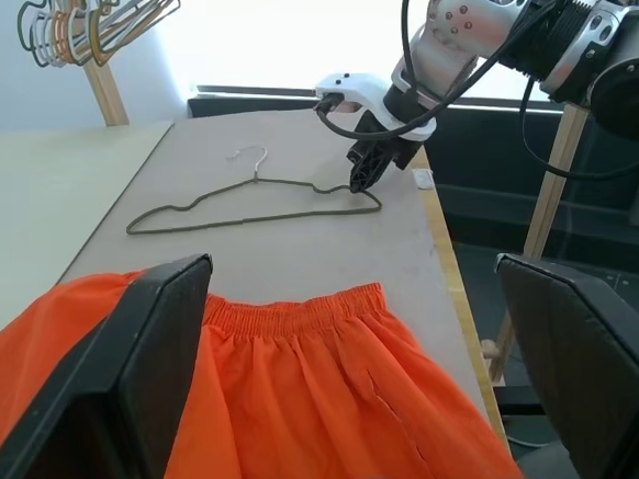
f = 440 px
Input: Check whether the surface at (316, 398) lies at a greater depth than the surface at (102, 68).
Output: nope
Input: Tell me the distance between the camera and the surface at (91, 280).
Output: about 35.9 cm
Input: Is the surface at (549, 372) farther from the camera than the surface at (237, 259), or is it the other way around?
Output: the surface at (237, 259)
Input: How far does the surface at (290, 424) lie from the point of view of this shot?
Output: about 26.6 cm
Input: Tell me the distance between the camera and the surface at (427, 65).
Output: about 38.6 cm
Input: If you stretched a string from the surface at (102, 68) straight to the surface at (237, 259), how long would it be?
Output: about 52.8 cm
